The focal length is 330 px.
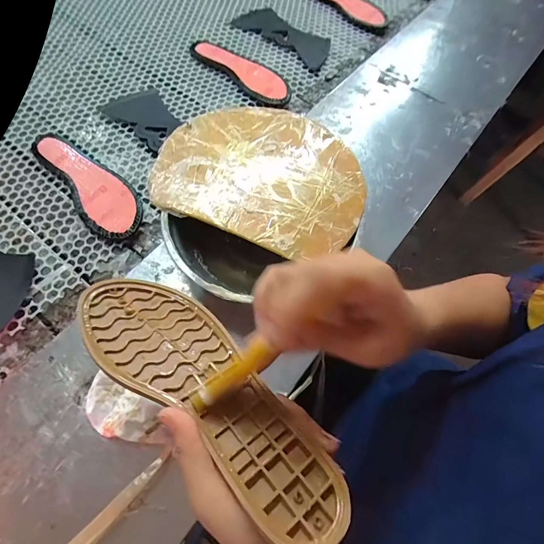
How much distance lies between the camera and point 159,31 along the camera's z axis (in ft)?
2.093

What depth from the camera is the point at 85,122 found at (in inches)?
20.85

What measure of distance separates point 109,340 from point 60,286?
0.223 m

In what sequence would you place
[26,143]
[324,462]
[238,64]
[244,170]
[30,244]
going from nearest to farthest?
[324,462] < [244,170] < [30,244] < [26,143] < [238,64]

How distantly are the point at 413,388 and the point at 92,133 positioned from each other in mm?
567

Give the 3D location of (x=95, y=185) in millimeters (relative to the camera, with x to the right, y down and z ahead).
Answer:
(-248, -122, 469)

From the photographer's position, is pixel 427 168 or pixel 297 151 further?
pixel 427 168

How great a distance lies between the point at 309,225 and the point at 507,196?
4.695 feet

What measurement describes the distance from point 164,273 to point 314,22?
2.068 ft

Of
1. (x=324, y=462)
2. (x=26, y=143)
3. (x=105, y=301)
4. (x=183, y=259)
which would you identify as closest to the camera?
(x=324, y=462)

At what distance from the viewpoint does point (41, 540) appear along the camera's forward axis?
0.947 ft

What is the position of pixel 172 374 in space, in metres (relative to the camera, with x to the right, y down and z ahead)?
(-0.071, 0.073, 0.238)

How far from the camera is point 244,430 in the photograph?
0.219 metres

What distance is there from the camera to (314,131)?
420 mm

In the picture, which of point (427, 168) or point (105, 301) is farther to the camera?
point (427, 168)

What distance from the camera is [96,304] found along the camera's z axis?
0.265 meters

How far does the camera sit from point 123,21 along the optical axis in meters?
0.662

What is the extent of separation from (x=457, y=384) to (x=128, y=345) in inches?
10.36

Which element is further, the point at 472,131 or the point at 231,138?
the point at 472,131

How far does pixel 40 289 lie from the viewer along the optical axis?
41.1 cm

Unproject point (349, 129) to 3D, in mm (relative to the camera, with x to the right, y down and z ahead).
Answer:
(120, -223, 521)

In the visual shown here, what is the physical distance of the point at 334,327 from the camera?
19.4 centimetres

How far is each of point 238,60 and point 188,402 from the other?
0.586m
